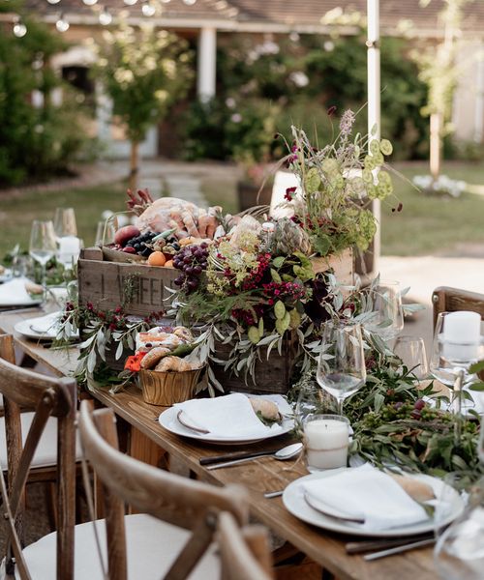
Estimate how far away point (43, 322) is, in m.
3.604
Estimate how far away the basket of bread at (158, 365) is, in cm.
273.0
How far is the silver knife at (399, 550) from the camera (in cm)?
182.7
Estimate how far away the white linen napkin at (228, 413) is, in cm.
247.9
